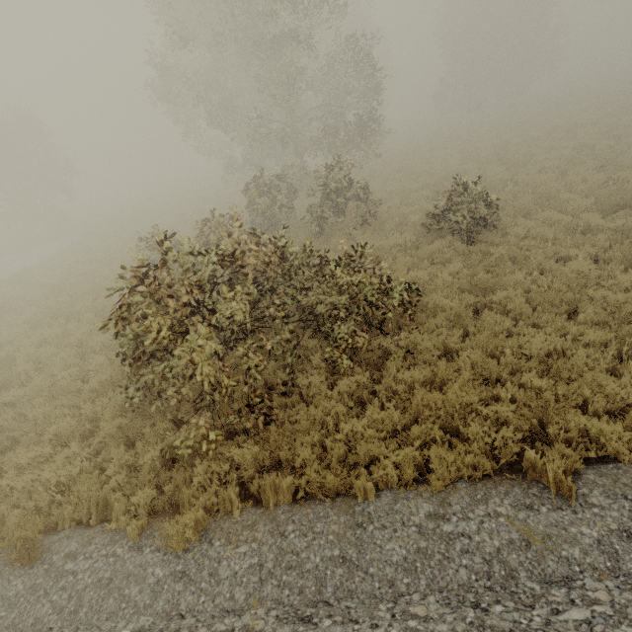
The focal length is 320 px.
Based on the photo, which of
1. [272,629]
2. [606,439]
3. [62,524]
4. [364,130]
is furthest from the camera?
[364,130]

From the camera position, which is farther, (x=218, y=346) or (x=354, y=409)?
(x=354, y=409)

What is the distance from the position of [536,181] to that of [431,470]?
14.3 meters

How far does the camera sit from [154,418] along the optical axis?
6.63 metres

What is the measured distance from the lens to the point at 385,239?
11.9m

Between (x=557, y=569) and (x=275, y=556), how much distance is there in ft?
9.92

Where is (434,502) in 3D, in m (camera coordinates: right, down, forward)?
(1.49, 2.35, 3.99)

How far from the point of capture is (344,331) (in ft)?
19.7

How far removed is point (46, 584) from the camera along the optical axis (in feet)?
13.6

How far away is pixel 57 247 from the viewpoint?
28344mm

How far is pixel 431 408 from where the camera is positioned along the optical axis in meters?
5.49

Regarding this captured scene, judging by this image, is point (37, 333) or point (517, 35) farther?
point (517, 35)

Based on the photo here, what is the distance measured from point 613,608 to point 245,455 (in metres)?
4.51

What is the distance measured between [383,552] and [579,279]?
6.89 metres

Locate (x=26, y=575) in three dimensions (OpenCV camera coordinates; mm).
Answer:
(-3945, 3528, 4301)

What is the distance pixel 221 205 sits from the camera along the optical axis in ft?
80.6

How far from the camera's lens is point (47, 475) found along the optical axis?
5.73 meters

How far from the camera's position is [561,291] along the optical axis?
7141 millimetres

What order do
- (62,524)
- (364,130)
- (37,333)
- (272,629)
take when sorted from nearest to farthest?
(272,629) < (62,524) < (37,333) < (364,130)

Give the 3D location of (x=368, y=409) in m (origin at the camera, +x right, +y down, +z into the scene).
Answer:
(0.92, 1.62, 5.49)

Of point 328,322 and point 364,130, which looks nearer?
point 328,322

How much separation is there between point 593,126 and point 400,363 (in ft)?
75.1
